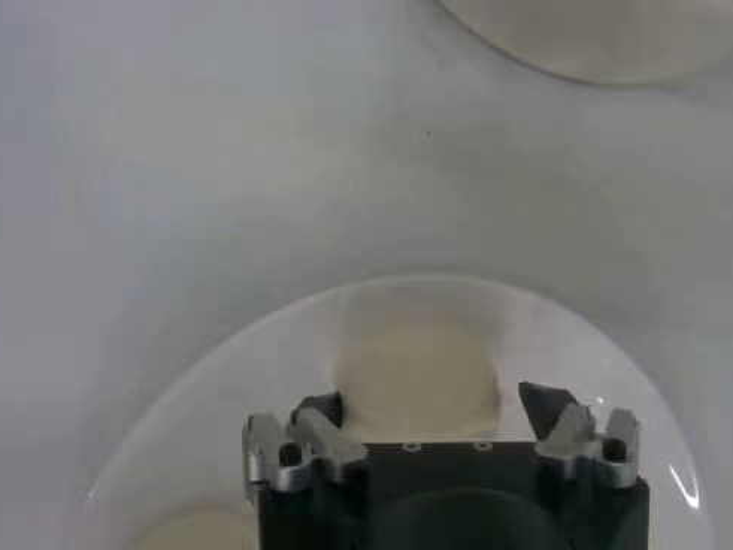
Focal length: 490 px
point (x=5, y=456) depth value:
22.2 cm
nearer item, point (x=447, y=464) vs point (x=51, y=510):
Point (x=447, y=464)
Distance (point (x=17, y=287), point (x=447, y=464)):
19.8 cm
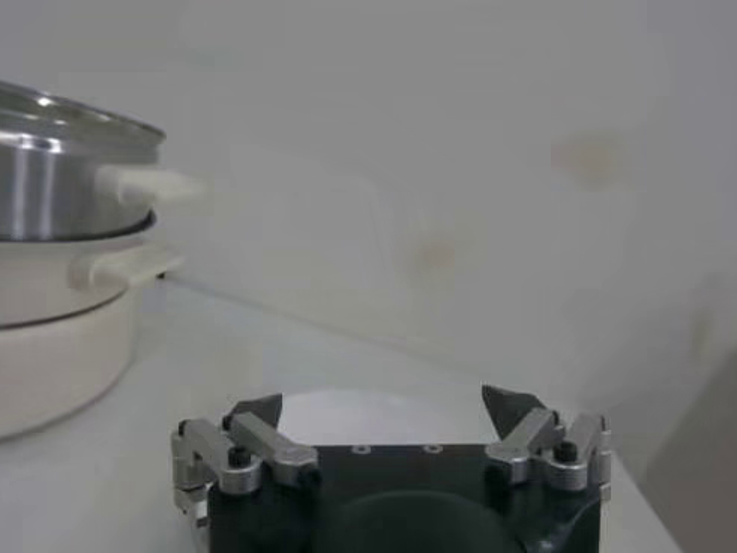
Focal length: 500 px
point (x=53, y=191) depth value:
29.8 cm
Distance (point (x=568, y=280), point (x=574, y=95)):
23.4 cm
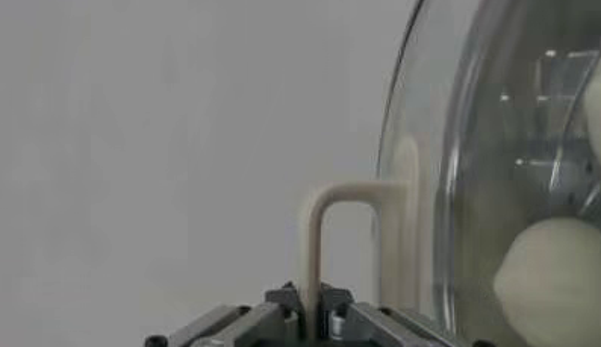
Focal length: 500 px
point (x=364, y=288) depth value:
50.5 cm
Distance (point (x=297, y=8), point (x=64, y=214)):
30.3 cm
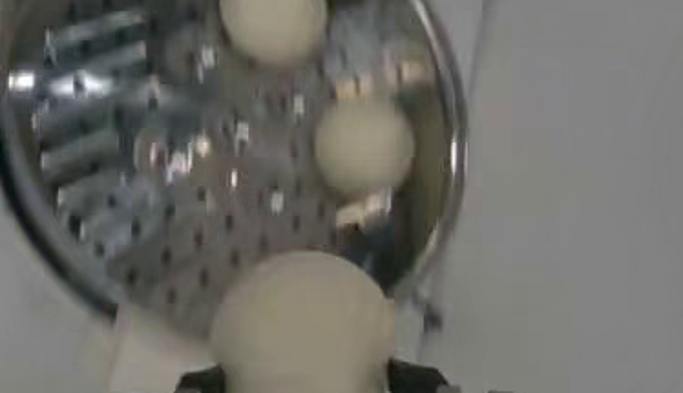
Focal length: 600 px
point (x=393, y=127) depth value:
42.7 cm
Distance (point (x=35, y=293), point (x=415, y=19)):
35.6 cm
